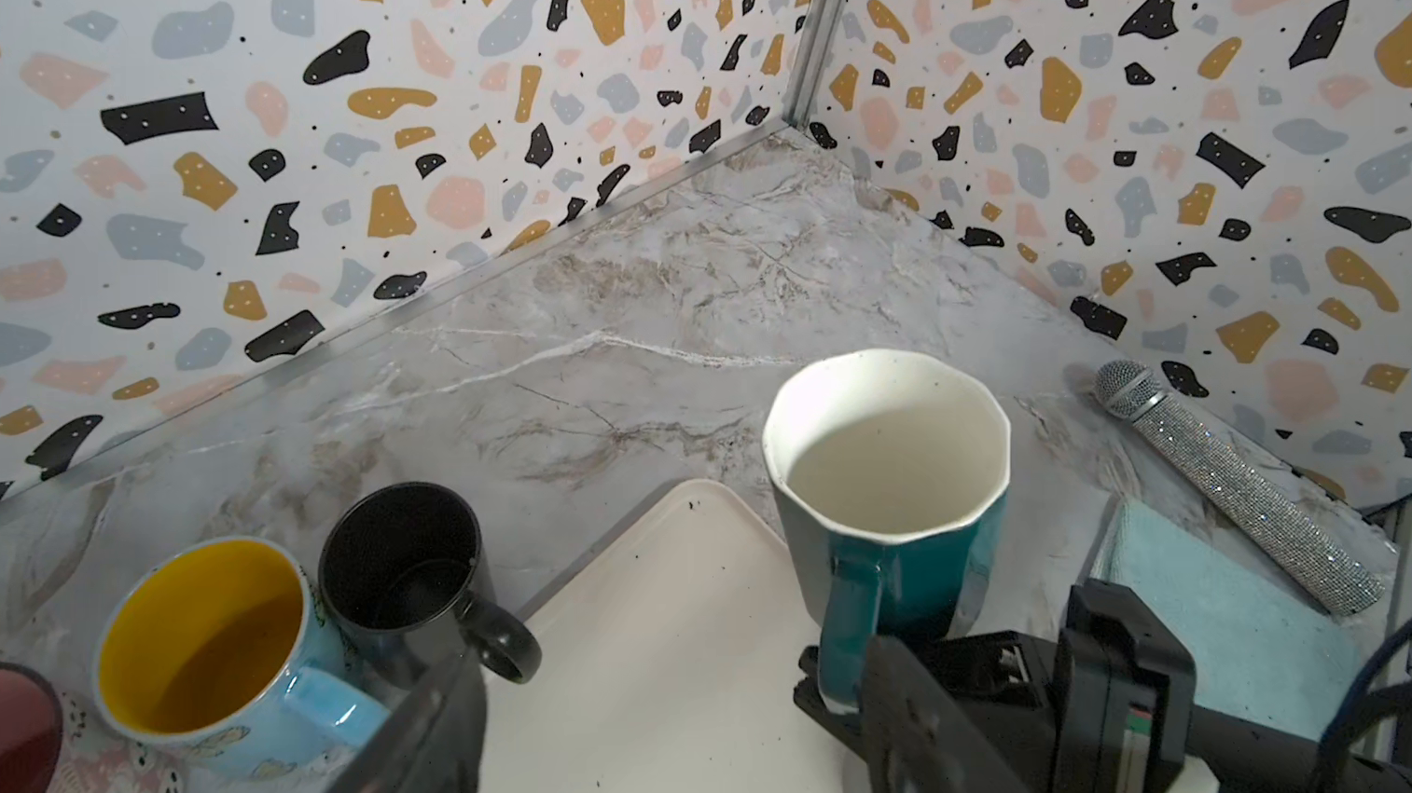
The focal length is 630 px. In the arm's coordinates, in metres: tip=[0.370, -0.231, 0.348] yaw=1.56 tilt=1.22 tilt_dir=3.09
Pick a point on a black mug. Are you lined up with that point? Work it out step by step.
Black mug: at (404, 561)
Spot straight below the gripper: below the picture
Gap right in the picture: about -0.133 m
Gap up in the picture: about 0.144 m
Picture right, in the arm's axes = (cos(yaw), sin(yaw)) = (cos(1.56), sin(1.56)) = (0.011, 1.000)
Picture up, in the arm's axes = (-sin(yaw), cos(yaw)) = (-1.000, 0.011)
Move = gap right * picture right + gap up * picture up = -0.133 * (0.011, 1.000) + 0.144 * (-1.000, 0.011) = (-0.145, -0.131) m
Target = tip + move = (0.370, -0.231) + (-0.145, -0.131) = (0.225, -0.362) m
Length of the move = sqrt((-0.145)^2 + (-0.131)^2) = 0.195 m
Lined up (within 0.02 m)? 0.195 >= 0.02, so no
